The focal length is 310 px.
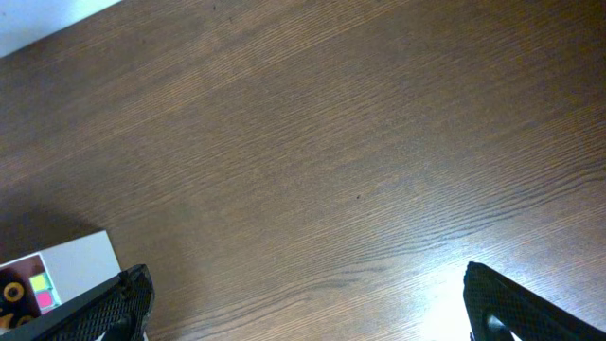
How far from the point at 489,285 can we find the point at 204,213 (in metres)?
0.334

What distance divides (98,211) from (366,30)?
39.2 centimetres

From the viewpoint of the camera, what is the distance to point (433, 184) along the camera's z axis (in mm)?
355

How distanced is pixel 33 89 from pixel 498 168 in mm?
571

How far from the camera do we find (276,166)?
0.365 metres

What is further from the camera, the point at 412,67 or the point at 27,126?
the point at 27,126

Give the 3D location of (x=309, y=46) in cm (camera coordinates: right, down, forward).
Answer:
(1.0, -14.4, 36.1)

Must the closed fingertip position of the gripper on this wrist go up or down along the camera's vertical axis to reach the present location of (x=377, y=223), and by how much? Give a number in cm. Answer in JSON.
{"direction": "down", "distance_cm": 2.8}

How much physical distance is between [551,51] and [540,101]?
5.8 centimetres

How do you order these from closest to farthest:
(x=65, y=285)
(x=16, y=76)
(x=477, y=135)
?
(x=65, y=285)
(x=477, y=135)
(x=16, y=76)

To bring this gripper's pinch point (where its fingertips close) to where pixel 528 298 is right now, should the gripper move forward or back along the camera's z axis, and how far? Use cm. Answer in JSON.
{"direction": "back", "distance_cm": 2.5}

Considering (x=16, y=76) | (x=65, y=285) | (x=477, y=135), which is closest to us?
(x=65, y=285)

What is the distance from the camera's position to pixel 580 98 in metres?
0.345

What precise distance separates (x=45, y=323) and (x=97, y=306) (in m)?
0.010

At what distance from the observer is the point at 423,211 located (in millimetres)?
356

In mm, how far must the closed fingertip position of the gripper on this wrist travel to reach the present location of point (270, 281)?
292

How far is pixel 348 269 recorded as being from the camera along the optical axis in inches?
14.23

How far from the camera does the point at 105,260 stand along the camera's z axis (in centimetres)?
36.0

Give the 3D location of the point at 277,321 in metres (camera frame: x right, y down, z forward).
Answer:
(-0.027, 0.182, 0.367)

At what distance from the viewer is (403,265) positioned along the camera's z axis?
1.174 ft

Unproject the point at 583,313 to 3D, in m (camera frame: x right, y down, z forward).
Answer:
(0.322, 0.163, 0.347)

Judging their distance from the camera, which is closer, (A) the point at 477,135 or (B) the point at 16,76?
(A) the point at 477,135

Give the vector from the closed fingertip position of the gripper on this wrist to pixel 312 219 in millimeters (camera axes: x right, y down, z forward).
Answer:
(15, 24, 268)

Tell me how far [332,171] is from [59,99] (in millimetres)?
351

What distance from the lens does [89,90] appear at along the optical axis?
37.7 cm

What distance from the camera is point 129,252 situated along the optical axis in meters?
0.376
